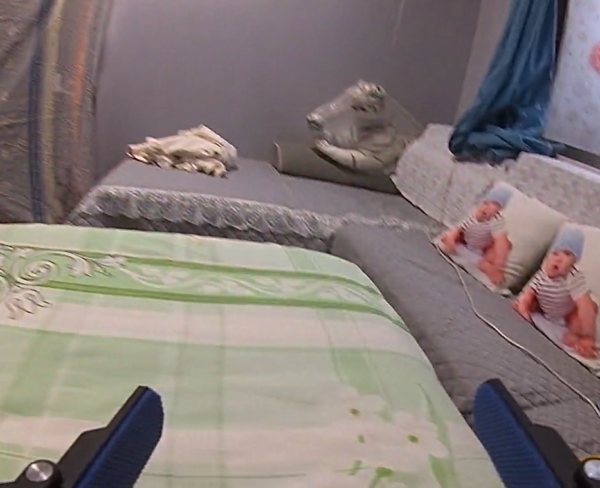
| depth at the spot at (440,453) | 0.32 meters |
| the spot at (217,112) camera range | 2.17 meters |
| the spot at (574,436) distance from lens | 0.52 meters |
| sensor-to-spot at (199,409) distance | 0.34 meters |
